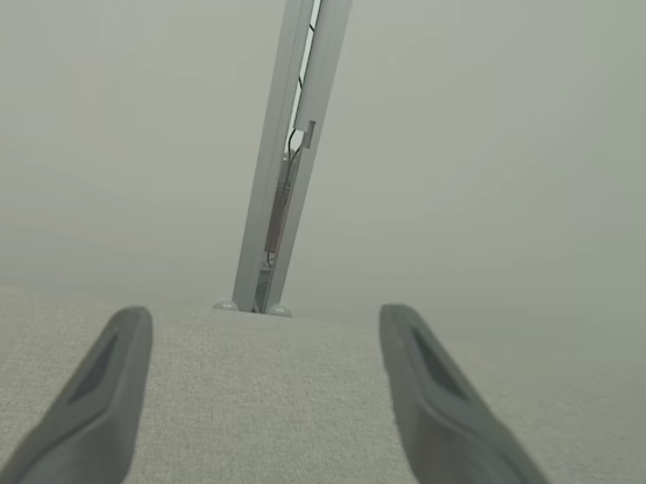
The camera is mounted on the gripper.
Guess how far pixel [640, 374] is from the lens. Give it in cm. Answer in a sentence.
The camera is 54.8 cm from pixel [640, 374].
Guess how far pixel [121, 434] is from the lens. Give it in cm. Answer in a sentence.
The camera is 7.7 cm from pixel [121, 434].
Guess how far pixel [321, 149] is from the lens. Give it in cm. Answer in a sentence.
The camera is 72.4 cm from pixel [321, 149].
